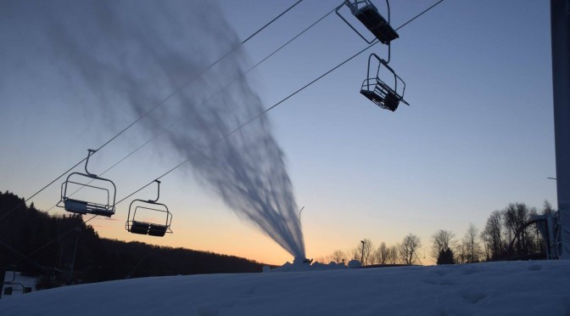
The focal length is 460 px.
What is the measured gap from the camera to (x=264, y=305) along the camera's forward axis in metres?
5.94

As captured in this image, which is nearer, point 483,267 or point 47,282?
point 483,267

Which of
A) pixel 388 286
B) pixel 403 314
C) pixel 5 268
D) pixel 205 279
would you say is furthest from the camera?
pixel 5 268

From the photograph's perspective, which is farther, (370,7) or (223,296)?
(370,7)

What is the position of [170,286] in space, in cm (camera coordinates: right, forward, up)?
(-200, 791, -223)

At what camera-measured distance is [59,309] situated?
7680 millimetres

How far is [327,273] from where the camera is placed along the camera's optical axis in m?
7.37

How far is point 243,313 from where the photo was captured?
227 inches

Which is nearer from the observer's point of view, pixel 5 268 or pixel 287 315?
pixel 287 315

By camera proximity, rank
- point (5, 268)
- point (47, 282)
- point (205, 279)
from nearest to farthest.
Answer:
point (205, 279)
point (5, 268)
point (47, 282)

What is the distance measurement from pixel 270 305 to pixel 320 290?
2.46 feet

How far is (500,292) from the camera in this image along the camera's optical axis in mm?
5234

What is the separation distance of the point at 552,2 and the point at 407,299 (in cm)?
938

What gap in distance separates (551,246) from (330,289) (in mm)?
9907

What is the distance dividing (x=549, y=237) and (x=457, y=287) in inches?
393

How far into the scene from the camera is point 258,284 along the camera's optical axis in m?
7.00

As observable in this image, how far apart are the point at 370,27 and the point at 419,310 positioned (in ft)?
20.4

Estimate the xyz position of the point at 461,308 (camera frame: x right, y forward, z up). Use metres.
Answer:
(1.92, 4.98, -1.65)

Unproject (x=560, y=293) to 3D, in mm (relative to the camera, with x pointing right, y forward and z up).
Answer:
(2987, 4945, -1468)

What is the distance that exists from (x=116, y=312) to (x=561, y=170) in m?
10.1

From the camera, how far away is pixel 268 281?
7.14 m

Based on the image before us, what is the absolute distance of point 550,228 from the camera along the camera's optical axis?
13633 mm

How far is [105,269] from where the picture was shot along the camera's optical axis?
7744 cm
